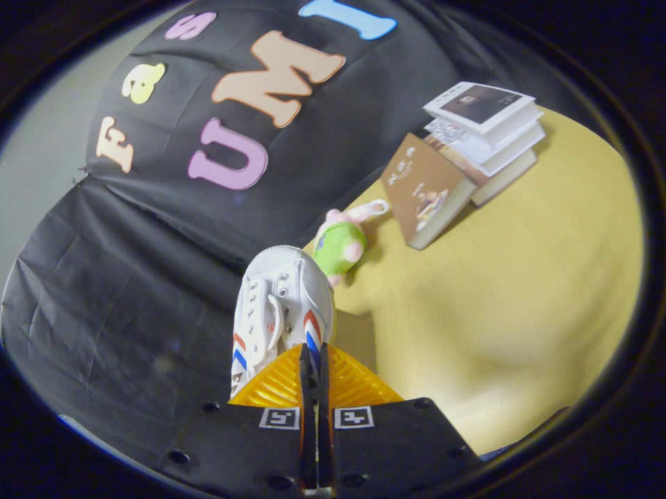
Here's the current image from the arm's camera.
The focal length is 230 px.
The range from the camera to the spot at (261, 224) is 39.2 in.
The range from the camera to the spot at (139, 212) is 32.6 in.
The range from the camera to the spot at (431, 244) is 15.8 in.
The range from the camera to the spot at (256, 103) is 22.9 in.
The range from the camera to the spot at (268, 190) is 34.1 in.
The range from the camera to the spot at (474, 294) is 11.1 in.
